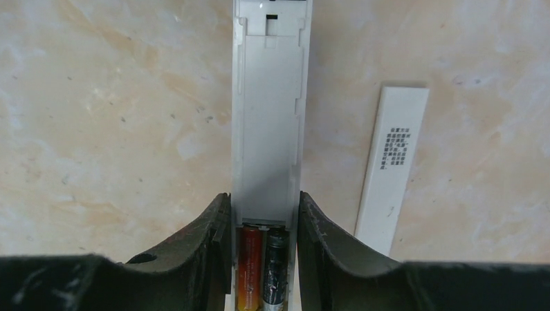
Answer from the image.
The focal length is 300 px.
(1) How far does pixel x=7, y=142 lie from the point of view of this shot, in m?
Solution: 0.153 m.
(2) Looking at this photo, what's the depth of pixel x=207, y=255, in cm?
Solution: 8.1 cm.
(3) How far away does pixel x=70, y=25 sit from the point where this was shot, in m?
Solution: 0.139 m.
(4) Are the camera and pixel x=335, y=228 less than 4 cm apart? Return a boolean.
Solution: False
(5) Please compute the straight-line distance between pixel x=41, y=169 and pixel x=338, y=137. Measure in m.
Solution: 0.168 m.
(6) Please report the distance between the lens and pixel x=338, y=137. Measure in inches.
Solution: 7.1 in.
